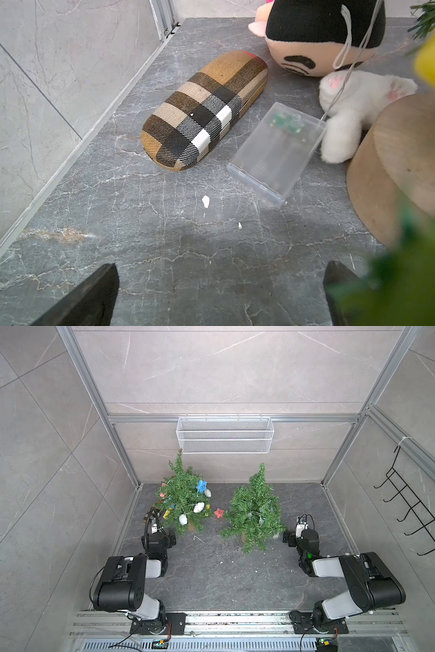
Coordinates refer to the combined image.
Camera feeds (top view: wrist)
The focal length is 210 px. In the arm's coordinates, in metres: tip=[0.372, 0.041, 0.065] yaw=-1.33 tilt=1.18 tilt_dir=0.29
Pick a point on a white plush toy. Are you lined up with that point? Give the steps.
White plush toy: at (358, 109)
Spot straight below the gripper: (229, 300)
Error right in the image ≈ 0.113 m
Error up in the image ≈ 0.121 m
Image right, in the arm's axes = (cos(yaw), sin(yaw)) = (cos(-1.33), sin(-1.33)) = (0.238, -0.971)
Image up, in the arm's axes = (-sin(yaw), cos(yaw)) = (0.971, 0.238)
Move = error right × image right + error up × image up = 0.113 × (0.238, -0.971) + 0.121 × (0.971, 0.238) = (0.144, -0.081) m
New position = tip + move = (0.372, 0.041) + (0.144, -0.081) = (0.516, -0.040) m
Length of the move = √(0.144² + (-0.081)²) = 0.165 m
Lined up (within 0.02 m)? 0.165 ≥ 0.02, so no
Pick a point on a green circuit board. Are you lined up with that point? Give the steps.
Green circuit board: at (285, 125)
Spot straight below the gripper: (229, 300)
Error right in the image ≈ 0.059 m
Error up in the image ≈ 0.136 m
Image right, in the arm's axes = (cos(yaw), sin(yaw)) = (cos(-1.33), sin(-1.33)) = (0.238, -0.971)
Image up, in the arm's axes = (-sin(yaw), cos(yaw)) = (0.971, 0.238)
Move = error right × image right + error up × image up = 0.059 × (0.238, -0.971) + 0.136 × (0.971, 0.238) = (0.146, -0.025) m
New position = tip + move = (0.372, 0.041) + (0.146, -0.025) = (0.518, 0.016) m
Length of the move = √(0.146² + (-0.025)²) = 0.148 m
Lined up (within 0.02 m)? 0.148 ≥ 0.02, so no
